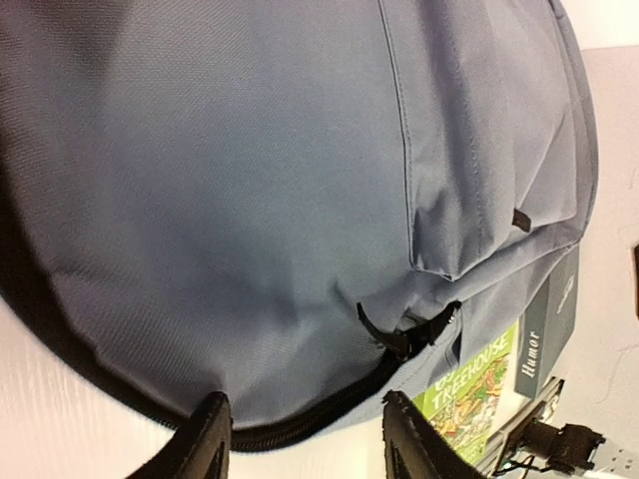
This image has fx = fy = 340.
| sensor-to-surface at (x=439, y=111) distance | 16.4 centimeters |
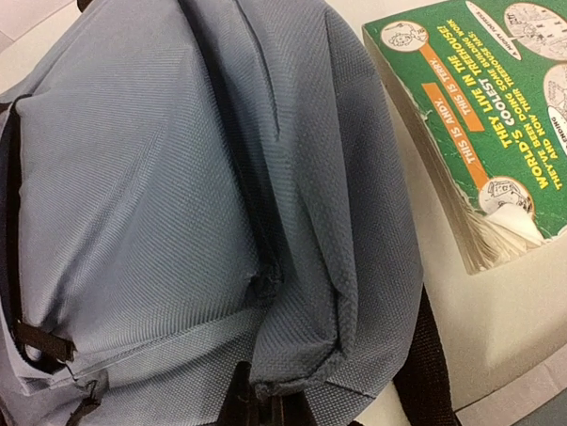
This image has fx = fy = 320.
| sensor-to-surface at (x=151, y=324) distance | 11.5 centimeters |
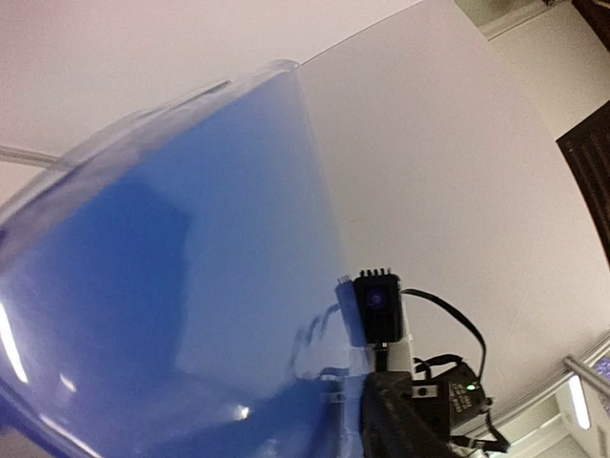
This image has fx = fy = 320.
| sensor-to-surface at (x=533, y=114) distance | 63.2 centimeters |
